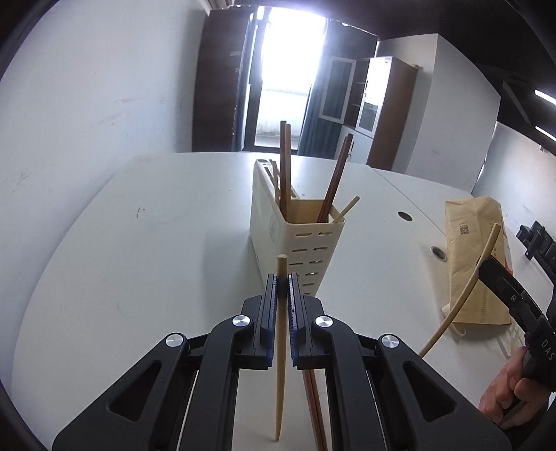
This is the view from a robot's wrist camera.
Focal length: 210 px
Tell me how far into the scene point (377,94) sits, measured from the camera. I need it in m. Tell me briefly. Somewhere near 1.87 m.
Give me the range from the camera to the cream slotted utensil holder. I need it in m. Tell me briefly. 0.25 m.
farther from camera: point (187,69) or point (338,96)? Tell me briefly. point (338,96)
